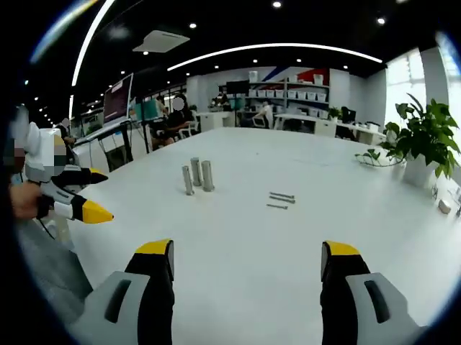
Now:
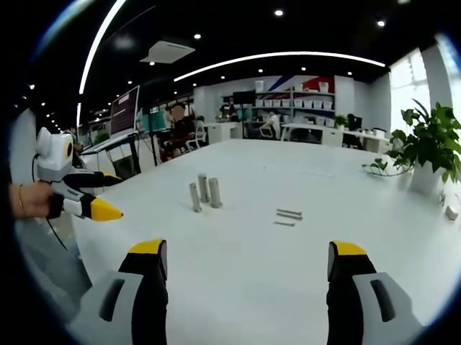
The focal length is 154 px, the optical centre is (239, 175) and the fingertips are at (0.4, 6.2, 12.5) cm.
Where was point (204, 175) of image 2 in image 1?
[196, 158]
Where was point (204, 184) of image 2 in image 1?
[196, 167]
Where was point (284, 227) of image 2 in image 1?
[276, 210]
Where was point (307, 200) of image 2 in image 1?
[300, 186]
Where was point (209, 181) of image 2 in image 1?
[202, 164]
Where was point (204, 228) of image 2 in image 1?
[197, 211]
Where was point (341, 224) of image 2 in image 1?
[333, 210]
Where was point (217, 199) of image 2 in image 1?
[209, 182]
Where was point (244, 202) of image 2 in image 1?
[237, 185]
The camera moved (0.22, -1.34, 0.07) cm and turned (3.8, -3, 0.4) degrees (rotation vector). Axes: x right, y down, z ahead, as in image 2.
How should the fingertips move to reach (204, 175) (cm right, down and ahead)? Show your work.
Match in image 1: (196, 158)
Lens distortion: small
Without the rotation = (196, 158) rotated by (-3.8, 3, -0.4) degrees = (205, 169)
Parallax in y = 169 - 175 = -6 px, too small to triangulate
Depth by eye ≈ 34.0 cm
Right of the camera ≈ -8.0 cm
Down from the camera ≈ -0.2 cm
Offset = (right, down, depth) - fingertips = (-8.0, -0.2, 34.0) - (0.4, 6.2, 12.5) = (-8.4, -6.4, 21.5) cm
Between the fingers? no
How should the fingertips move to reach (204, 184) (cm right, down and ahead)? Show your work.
Match in image 1: (196, 167)
Lens distortion: small
Without the rotation = (196, 167) rotated by (-3.8, 3, -0.4) degrees = (205, 178)
Parallax in y = 178 - 184 = -6 px, too small to triangulate
Depth by eye ≈ 33.8 cm
Right of the camera ≈ -8.0 cm
Down from the camera ≈ 1.9 cm
Offset = (right, down, depth) - fingertips = (-8.0, 1.9, 33.8) - (0.4, 6.2, 12.5) = (-8.4, -4.3, 21.3) cm
Between the fingers? no
